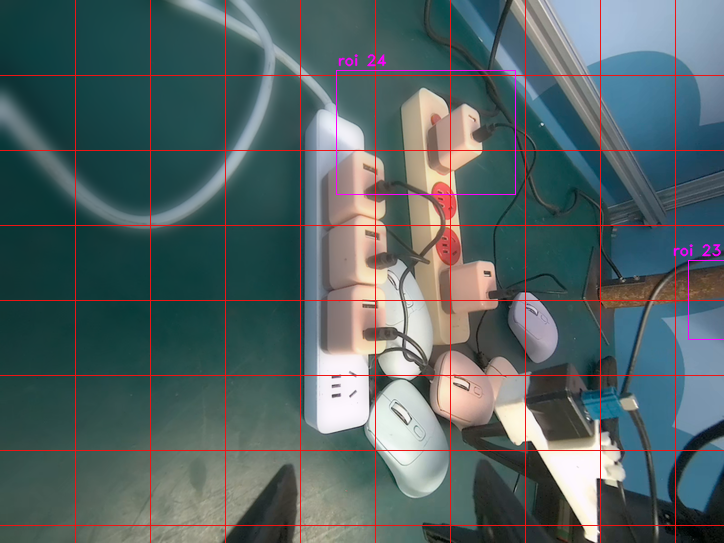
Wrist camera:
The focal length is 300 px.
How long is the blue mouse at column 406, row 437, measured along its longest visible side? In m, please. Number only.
0.097

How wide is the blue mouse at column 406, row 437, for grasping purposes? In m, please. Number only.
0.057

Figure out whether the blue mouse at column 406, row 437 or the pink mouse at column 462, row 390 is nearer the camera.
blue mouse

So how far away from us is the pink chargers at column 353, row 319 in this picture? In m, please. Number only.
0.180

